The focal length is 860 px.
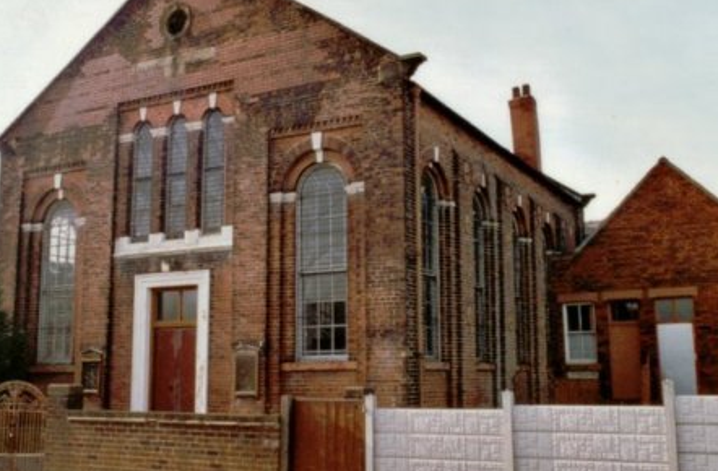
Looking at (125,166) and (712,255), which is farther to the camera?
(712,255)

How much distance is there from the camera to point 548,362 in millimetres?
25533

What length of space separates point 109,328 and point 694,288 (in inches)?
615

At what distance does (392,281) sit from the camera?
53.3ft

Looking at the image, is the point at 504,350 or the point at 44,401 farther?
the point at 504,350

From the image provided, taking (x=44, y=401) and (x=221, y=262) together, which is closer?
(x=44, y=401)

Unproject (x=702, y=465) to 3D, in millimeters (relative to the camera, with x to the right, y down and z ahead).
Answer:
(4242, 2840, 10822)

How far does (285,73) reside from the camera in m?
18.1

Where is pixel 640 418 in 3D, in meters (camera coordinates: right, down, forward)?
(3.59, 2.33, 11.14)

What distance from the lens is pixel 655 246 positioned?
24842 millimetres

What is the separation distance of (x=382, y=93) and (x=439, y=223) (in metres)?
3.71

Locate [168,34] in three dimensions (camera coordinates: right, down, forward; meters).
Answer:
(-4.47, -4.70, 19.93)

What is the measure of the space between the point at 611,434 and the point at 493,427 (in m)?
1.53

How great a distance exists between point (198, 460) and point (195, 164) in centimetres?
774

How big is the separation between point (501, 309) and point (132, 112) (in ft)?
34.4

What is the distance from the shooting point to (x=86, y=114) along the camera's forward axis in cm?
2083

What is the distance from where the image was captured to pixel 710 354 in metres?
23.6

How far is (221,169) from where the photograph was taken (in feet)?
62.2

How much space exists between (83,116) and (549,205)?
1522 cm

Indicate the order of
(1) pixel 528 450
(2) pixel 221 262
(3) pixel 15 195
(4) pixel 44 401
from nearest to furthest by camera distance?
(1) pixel 528 450, (4) pixel 44 401, (2) pixel 221 262, (3) pixel 15 195

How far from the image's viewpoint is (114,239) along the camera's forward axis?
19.7 meters

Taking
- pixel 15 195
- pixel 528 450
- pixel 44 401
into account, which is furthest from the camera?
pixel 15 195

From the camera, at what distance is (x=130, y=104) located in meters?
20.2
